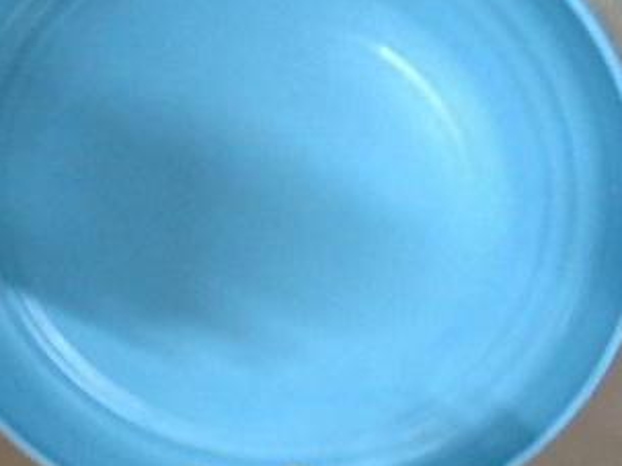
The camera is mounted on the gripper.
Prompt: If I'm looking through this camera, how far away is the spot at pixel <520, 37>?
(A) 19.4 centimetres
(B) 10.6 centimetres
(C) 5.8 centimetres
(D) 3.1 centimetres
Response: A

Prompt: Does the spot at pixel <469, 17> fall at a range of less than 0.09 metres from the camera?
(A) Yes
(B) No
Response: B

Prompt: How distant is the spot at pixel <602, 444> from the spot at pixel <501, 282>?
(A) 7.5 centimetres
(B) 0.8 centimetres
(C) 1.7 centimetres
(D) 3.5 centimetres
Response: A

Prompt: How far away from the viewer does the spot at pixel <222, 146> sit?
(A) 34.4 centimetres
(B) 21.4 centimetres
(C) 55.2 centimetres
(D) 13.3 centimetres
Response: B

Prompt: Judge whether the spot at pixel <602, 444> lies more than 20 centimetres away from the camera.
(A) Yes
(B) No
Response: A

